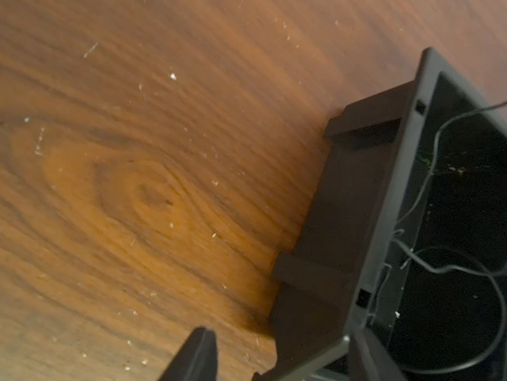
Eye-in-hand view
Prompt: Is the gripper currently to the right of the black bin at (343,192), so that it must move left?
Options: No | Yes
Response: No

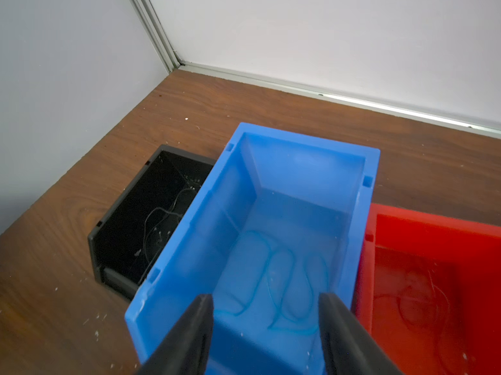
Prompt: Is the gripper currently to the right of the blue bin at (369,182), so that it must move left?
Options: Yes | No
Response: No

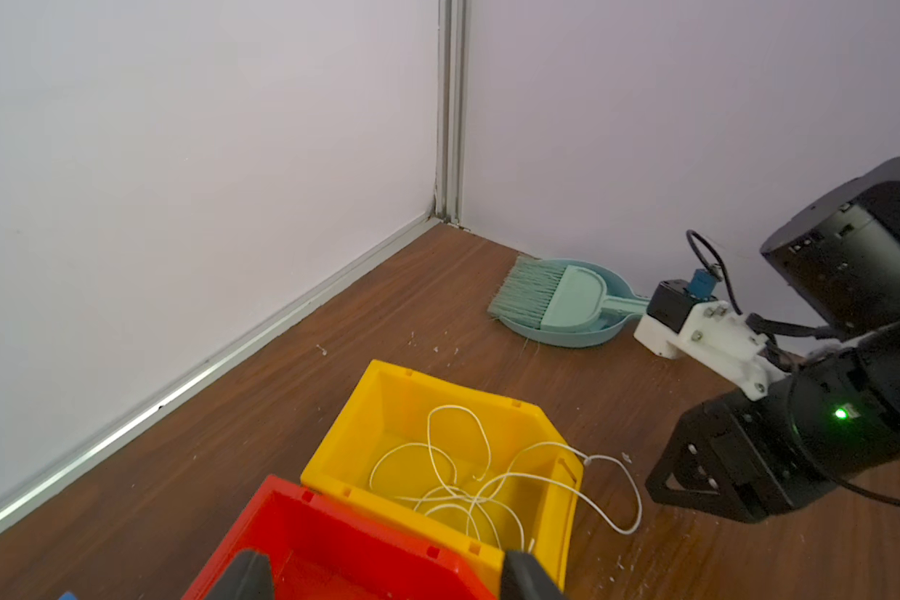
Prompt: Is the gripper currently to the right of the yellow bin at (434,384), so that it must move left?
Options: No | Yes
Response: No

